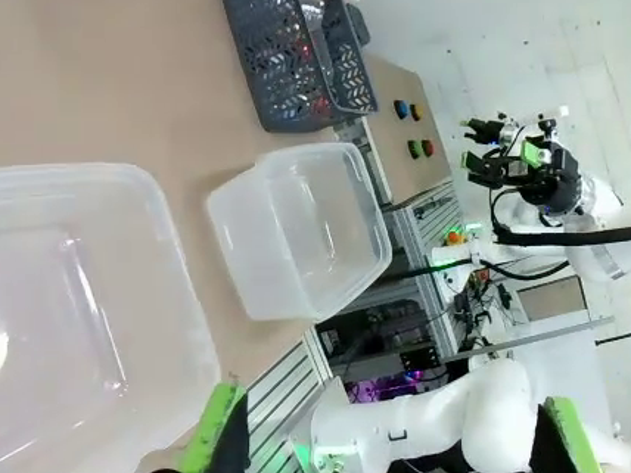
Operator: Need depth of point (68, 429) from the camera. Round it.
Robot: 0.4 meters.
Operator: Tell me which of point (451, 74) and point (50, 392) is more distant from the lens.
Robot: Point (451, 74).
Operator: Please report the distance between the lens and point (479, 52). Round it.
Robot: 2.4 meters.
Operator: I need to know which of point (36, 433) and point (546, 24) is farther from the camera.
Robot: Point (546, 24).
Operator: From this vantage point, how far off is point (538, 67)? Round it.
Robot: 2.3 meters.
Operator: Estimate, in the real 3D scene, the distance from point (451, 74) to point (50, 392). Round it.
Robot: 2.4 meters.
